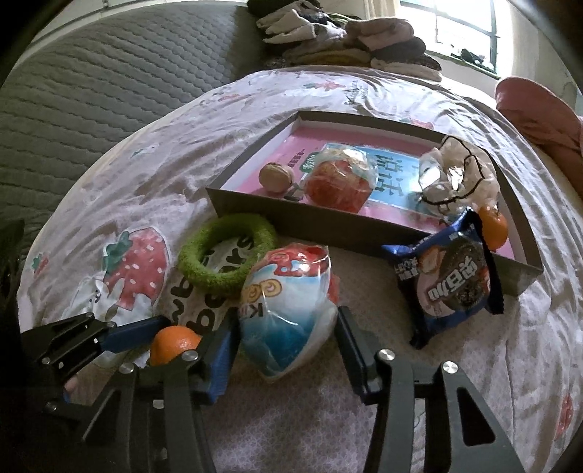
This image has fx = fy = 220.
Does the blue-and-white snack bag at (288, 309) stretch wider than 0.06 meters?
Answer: no
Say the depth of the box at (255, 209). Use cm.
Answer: ~17.1 centimeters
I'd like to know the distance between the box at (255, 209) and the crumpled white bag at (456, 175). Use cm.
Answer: ~18.9 centimeters
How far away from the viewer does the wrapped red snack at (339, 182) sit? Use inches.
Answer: ~5.8 inches
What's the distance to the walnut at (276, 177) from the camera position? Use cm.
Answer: ~19.1 centimeters
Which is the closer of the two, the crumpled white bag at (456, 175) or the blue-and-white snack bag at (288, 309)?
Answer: the blue-and-white snack bag
